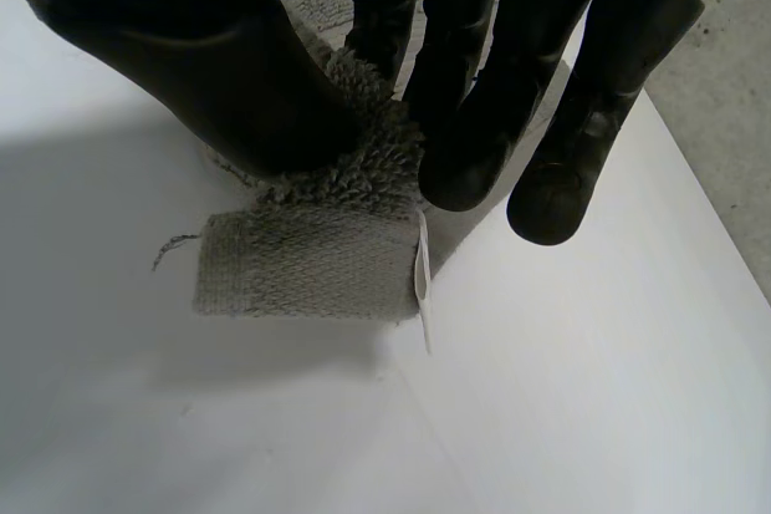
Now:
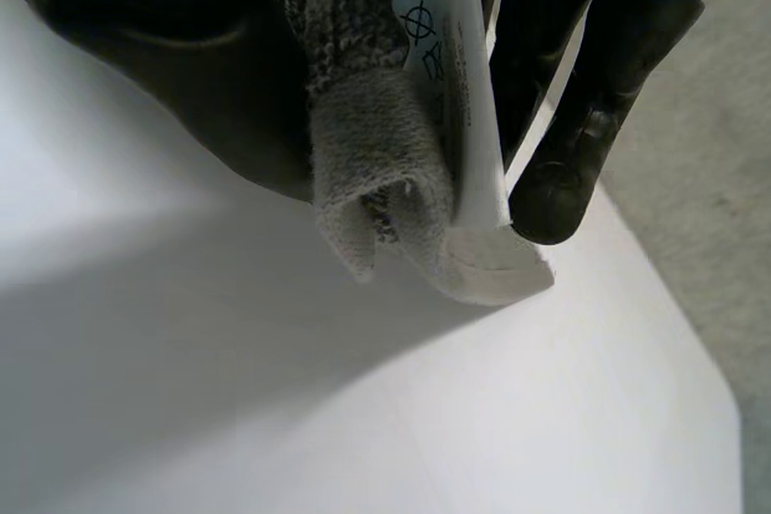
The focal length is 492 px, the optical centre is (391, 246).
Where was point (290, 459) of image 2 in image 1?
out of view
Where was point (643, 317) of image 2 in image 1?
[731, 317]
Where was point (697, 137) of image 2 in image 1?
out of view
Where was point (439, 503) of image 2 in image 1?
out of view
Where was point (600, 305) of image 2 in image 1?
[689, 309]
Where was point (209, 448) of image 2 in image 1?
out of view
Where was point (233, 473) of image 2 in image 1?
out of view
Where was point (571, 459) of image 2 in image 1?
out of view
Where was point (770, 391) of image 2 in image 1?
out of view
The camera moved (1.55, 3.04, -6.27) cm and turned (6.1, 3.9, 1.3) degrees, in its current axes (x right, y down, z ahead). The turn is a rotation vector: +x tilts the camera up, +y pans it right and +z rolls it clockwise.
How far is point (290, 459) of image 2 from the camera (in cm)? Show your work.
Same point in image 1: out of view, so can't triangulate
Estimated depth ≈ 17.7 cm
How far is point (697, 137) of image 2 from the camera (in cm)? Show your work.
Same point in image 1: out of view, so can't triangulate
Estimated depth ≈ 59.4 cm
